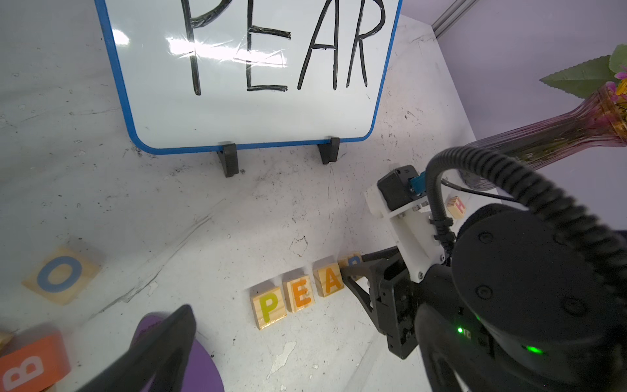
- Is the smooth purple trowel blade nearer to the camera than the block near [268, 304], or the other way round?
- the smooth purple trowel blade
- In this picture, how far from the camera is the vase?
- 15.0 inches
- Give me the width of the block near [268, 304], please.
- 1.2 inches
